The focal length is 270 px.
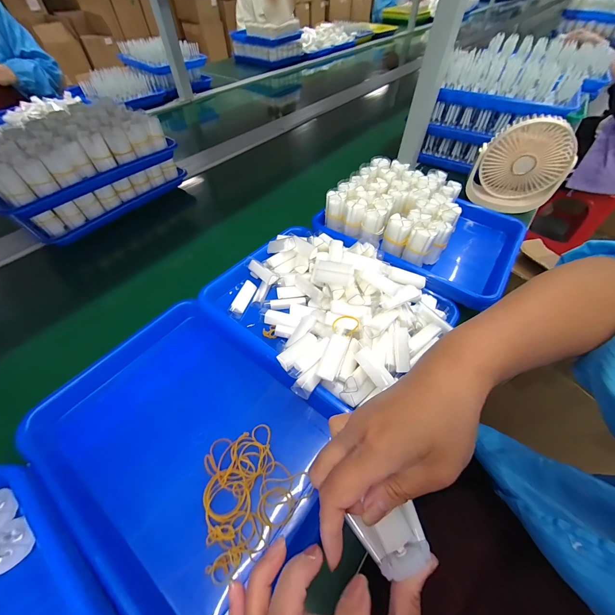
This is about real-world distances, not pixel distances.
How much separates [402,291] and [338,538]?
0.284 m

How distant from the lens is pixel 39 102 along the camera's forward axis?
0.847m

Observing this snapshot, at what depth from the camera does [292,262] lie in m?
0.456

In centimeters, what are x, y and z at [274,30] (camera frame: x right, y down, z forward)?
(-15.1, -127.2, 126.2)

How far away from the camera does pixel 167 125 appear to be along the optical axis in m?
1.068

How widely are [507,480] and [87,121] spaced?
0.850 metres

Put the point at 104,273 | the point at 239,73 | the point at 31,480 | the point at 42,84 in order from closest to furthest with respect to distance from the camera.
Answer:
the point at 31,480 < the point at 104,273 < the point at 42,84 < the point at 239,73

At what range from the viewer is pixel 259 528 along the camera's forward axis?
0.267 meters

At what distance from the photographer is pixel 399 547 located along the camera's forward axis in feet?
0.565

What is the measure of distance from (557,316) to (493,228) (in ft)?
1.339

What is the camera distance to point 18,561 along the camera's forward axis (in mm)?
236

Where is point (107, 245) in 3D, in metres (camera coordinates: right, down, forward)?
(-0.467, -0.145, 0.634)

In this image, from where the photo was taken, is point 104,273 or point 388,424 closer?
point 388,424

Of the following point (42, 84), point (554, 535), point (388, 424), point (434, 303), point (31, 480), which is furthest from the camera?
point (42, 84)

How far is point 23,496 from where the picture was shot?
248mm

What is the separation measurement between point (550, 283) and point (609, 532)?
6.96 inches

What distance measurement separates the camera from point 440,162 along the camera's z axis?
69.9 cm

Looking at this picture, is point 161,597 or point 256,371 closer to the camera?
point 161,597

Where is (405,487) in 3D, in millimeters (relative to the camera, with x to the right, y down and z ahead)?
(58, 107, 160)

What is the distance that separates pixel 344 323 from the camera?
354 mm

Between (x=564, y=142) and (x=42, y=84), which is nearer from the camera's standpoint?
(x=564, y=142)

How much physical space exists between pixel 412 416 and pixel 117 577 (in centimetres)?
28.9

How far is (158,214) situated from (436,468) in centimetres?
78.0
